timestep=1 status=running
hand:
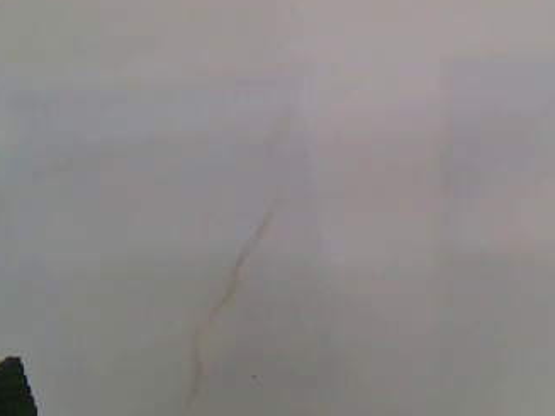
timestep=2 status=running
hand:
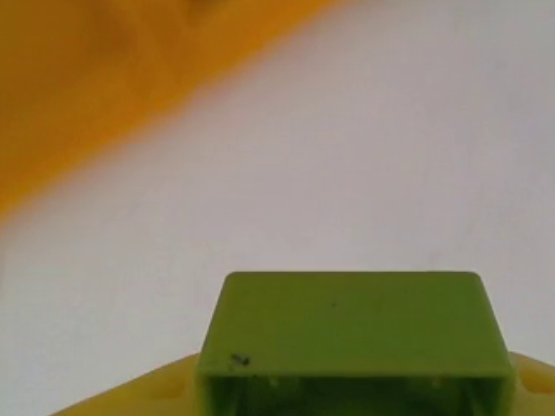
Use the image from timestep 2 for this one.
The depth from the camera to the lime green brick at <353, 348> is 7.4 cm.
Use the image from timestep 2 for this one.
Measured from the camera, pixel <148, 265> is 27.0 cm away.
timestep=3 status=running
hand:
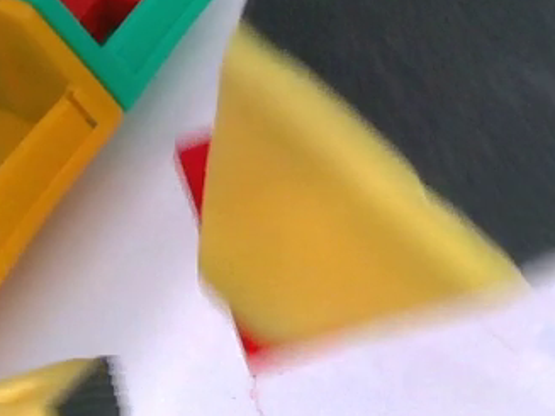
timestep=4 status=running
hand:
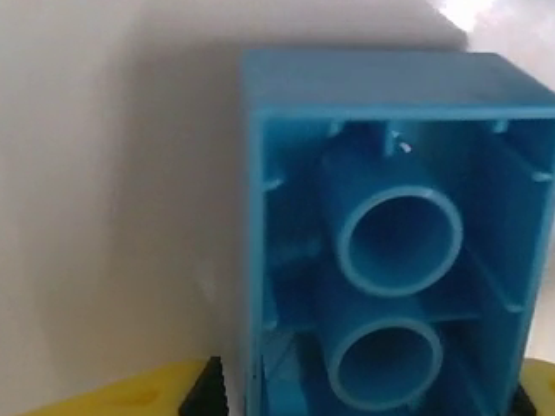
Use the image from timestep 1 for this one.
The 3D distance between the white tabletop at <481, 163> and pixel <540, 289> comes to 7.1 cm.
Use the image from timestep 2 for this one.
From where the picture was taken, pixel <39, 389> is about 26.2 cm away.
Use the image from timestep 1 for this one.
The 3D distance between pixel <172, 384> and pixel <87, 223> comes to 9.7 cm.
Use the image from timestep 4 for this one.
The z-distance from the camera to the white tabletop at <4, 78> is 7.7 cm.
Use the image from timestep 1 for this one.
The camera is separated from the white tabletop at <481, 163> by 30.9 cm.
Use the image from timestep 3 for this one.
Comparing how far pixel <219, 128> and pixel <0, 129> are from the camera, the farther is pixel <0, 129>.
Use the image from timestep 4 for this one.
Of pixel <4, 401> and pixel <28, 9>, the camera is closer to pixel <28, 9>.
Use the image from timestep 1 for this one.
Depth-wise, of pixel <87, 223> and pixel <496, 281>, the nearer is pixel <496, 281>.
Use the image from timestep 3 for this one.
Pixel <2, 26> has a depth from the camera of 29.1 cm.
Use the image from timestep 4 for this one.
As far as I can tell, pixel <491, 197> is 7.6 cm from the camera.
